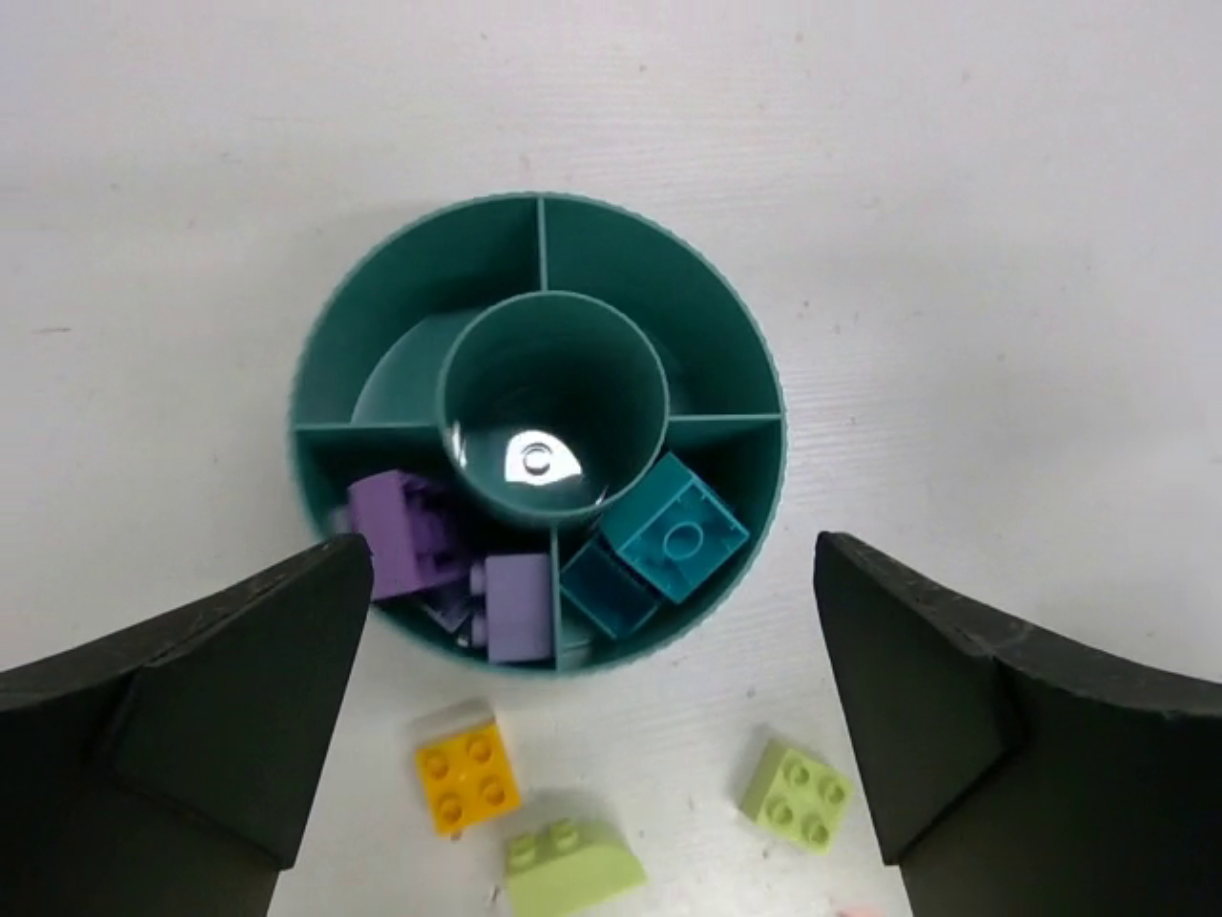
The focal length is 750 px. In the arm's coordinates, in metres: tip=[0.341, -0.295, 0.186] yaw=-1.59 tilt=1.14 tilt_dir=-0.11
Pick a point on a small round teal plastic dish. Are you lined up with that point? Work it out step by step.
Small round teal plastic dish: pixel (516, 314)
Where the gripper would land, going straight down: (546, 585)
Gap right in the image ~ -0.012 m
Gap up in the image ~ 0.072 m
Image right, in the arm's axes = (cos(yaw), sin(yaw)) = (cos(-1.59), sin(-1.59)) = (-0.019, -1.000)
Image up, in the arm's axes = (-sin(yaw), cos(yaw)) = (1.000, -0.019)
Move = gap right * image right + gap up * image up = -0.012 * (-0.019, -1.000) + 0.072 * (1.000, -0.019) = (0.072, 0.011) m
New position = tip + move = (0.341, -0.295) + (0.072, 0.011) = (0.413, -0.284) m
Length of the move = sqrt(0.072**2 + 0.011**2) = 0.073 m
Lined up (within 0.02 m)? 0.073 >= 0.02, so no
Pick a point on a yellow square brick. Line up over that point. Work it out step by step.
Yellow square brick: pixel (464, 768)
Where the gripper would land, going straight down: (546, 585)
Gap right in the image ~ -0.021 m
Gap up in the image ~ -0.061 m
Image right, in the arm's axes = (cos(yaw), sin(yaw)) = (cos(-1.59), sin(-1.59)) = (-0.019, -1.000)
Image up, in the arm's axes = (-sin(yaw), cos(yaw)) = (1.000, -0.019)
Move = gap right * image right + gap up * image up = -0.021 * (-0.019, -1.000) + (-0.061) * (1.000, -0.019) = (-0.061, 0.022) m
New position = tip + move = (0.341, -0.295) + (-0.061, 0.022) = (0.280, -0.273) m
Length of the move = sqrt((-0.061)**2 + 0.022**2) = 0.065 m
Already lined up (within 0.02 m)? 0.065 >= 0.02, so no
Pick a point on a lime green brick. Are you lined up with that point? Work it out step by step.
Lime green brick: pixel (795, 797)
Where the gripper would land, going straight down: (546, 585)
Gap right in the image ~ 0.105 m
Gap up in the image ~ -0.075 m
Image right, in the arm's axes = (cos(yaw), sin(yaw)) = (cos(-1.59), sin(-1.59)) = (-0.019, -1.000)
Image up, in the arm's axes = (-sin(yaw), cos(yaw)) = (1.000, -0.019)
Move = gap right * image right + gap up * image up = 0.105 * (-0.019, -1.000) + (-0.075) * (1.000, -0.019) = (-0.077, -0.104) m
New position = tip + move = (0.341, -0.295) + (-0.077, -0.104) = (0.264, -0.399) m
Length of the move = sqrt((-0.077)**2 + (-0.104)**2) = 0.129 m
Lined up (within 0.02 m)? 0.129 >= 0.02, so no
